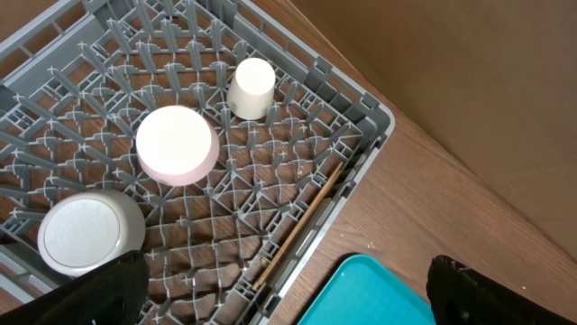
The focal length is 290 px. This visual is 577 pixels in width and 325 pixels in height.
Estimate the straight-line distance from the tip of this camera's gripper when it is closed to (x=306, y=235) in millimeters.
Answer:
345

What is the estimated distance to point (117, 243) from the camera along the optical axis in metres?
0.35

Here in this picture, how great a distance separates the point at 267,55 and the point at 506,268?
2.022 feet

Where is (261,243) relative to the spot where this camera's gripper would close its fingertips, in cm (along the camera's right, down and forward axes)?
(-4.3, 9.4, 37.5)

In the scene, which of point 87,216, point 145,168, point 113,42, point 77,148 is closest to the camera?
point 87,216

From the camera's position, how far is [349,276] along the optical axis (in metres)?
0.50

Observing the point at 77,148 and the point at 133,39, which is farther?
the point at 133,39

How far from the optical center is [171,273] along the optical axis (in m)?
0.44

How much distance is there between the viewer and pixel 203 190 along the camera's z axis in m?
0.47

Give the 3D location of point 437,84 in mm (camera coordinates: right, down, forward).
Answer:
(253, -134, 495)

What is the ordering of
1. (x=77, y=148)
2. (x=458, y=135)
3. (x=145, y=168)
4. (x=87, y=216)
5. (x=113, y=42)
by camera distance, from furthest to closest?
(x=458, y=135) > (x=113, y=42) > (x=77, y=148) > (x=145, y=168) > (x=87, y=216)

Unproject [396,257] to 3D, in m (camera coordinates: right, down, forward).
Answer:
(0.194, 0.170, 0.528)

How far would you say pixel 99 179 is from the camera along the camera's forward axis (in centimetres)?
44.9

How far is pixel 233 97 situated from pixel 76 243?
279 mm

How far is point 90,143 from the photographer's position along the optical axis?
17.90 inches

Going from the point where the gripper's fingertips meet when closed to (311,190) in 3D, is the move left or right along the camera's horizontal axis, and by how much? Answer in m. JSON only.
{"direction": "right", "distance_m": 0.039}

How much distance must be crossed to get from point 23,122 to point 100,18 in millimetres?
199

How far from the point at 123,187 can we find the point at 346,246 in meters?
0.38

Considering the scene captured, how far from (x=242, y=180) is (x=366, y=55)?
1.087 feet

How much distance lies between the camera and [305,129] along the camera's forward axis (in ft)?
1.56

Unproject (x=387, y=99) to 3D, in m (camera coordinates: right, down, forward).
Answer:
(0.201, -0.131, 0.601)

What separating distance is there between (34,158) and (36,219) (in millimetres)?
89

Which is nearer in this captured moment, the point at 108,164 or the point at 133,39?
the point at 108,164

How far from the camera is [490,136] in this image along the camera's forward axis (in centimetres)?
50.1

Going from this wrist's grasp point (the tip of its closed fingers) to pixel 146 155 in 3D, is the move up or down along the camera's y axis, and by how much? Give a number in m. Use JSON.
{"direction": "up", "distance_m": 0.044}

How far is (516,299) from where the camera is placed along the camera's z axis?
6.5cm

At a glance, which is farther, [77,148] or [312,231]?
[77,148]
